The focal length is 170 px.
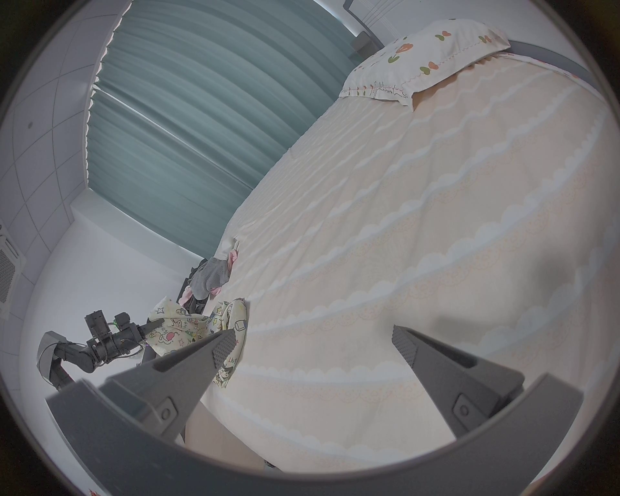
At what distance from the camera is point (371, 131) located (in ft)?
1.037

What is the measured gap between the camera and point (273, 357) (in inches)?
8.72

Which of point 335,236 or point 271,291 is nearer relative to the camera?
point 335,236

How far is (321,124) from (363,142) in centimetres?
59.8

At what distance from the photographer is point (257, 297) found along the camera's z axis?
0.348 meters

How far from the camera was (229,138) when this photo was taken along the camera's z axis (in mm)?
1256

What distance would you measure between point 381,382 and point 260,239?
1.565 ft

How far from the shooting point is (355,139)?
1.165 ft

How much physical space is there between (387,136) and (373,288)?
11.11 inches

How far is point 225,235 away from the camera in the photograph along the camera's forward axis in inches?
51.34

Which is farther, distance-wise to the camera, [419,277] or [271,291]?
[271,291]

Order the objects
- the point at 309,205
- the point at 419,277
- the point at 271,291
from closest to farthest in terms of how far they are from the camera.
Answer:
1. the point at 419,277
2. the point at 271,291
3. the point at 309,205

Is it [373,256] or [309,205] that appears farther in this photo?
[309,205]

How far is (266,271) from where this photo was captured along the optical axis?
36.8cm

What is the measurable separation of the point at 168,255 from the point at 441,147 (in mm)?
3058

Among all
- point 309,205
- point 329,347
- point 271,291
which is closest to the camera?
point 329,347

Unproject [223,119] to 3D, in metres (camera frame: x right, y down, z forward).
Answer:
(-0.745, -1.113, 1.124)

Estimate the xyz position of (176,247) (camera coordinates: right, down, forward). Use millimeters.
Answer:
(-2137, -20, 2246)

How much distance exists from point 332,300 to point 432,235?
131 millimetres

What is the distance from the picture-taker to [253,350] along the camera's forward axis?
0.266 metres

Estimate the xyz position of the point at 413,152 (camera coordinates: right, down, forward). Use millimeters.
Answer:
(149, -138, 196)

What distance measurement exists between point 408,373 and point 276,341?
19.2 cm

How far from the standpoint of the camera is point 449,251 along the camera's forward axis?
118 mm
